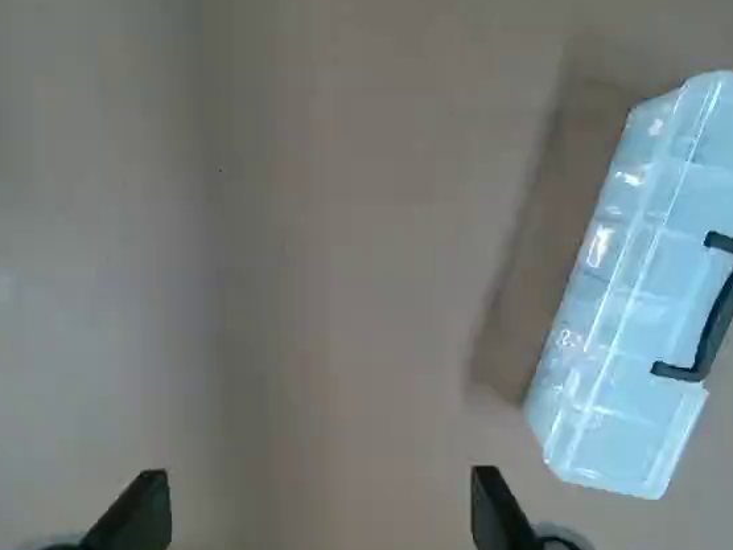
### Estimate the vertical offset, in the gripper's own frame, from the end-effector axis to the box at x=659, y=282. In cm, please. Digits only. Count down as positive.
-2.6

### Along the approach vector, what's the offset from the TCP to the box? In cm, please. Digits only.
31.1

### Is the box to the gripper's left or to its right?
right

